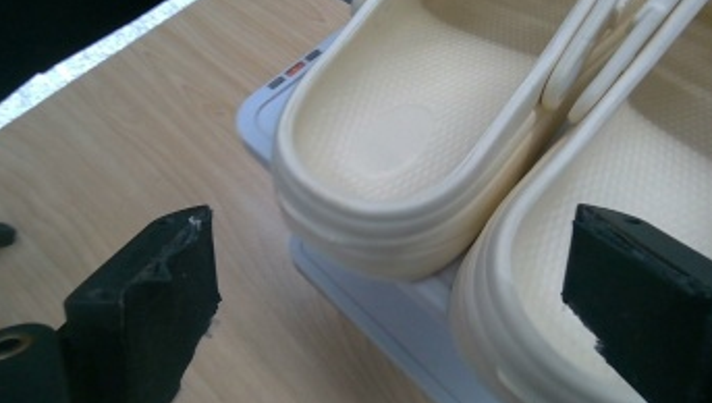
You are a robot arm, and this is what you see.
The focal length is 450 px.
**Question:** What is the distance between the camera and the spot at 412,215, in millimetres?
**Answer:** 139 millimeters

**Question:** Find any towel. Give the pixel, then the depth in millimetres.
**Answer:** not in the image

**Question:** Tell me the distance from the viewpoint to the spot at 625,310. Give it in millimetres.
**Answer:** 79 millimeters

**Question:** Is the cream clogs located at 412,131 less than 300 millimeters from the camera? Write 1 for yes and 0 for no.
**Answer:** 1

